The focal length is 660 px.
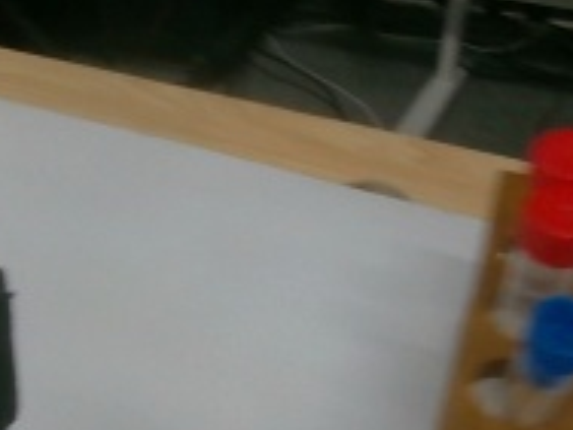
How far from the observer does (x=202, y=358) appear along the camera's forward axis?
293 mm

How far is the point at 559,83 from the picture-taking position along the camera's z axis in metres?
1.778

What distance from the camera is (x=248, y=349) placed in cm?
29.7

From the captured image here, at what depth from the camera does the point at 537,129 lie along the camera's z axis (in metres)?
1.611

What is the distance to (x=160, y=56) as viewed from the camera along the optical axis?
1.663m

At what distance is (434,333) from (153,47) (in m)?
1.471

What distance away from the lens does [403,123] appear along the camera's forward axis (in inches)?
63.49

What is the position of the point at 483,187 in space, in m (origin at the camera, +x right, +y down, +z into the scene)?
(0.124, -0.017, 0.425)

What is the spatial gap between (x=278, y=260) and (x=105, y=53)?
1453mm

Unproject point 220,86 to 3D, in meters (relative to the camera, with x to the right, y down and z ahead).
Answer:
(-0.177, -0.340, 1.796)

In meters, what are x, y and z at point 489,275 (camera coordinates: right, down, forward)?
(0.065, 0.020, 0.214)

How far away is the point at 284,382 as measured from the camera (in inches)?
11.16

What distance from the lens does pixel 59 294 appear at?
0.325 meters

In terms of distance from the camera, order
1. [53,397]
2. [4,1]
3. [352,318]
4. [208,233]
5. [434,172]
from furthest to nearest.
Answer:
[4,1] → [434,172] → [208,233] → [352,318] → [53,397]

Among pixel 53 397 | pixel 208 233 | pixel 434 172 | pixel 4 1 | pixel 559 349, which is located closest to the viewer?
pixel 559 349

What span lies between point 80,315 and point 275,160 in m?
0.185

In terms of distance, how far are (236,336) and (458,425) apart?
15.0 cm

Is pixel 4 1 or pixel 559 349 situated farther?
pixel 4 1

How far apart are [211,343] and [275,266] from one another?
0.192 feet

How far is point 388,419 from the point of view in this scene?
0.883 feet

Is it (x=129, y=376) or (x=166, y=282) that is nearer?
(x=129, y=376)

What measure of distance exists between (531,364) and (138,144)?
12.66 inches

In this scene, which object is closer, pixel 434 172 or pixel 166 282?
pixel 166 282
